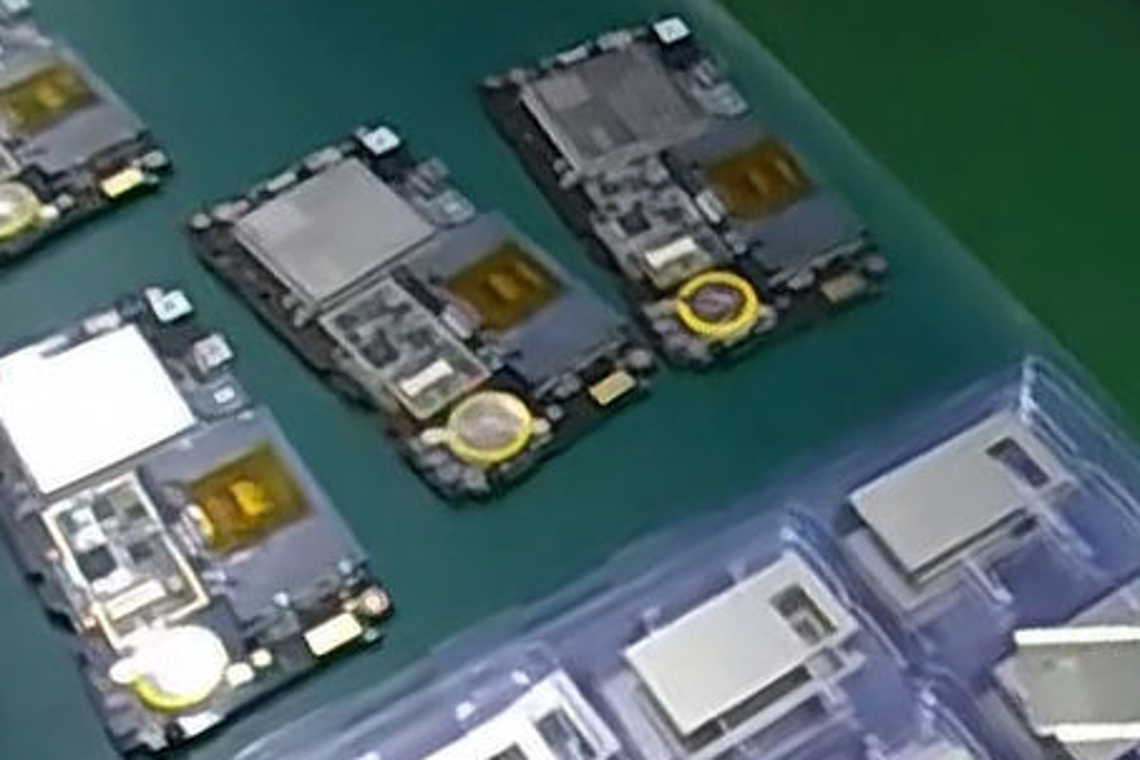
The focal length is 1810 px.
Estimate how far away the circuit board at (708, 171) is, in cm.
50.5
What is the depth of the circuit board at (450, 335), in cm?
47.7
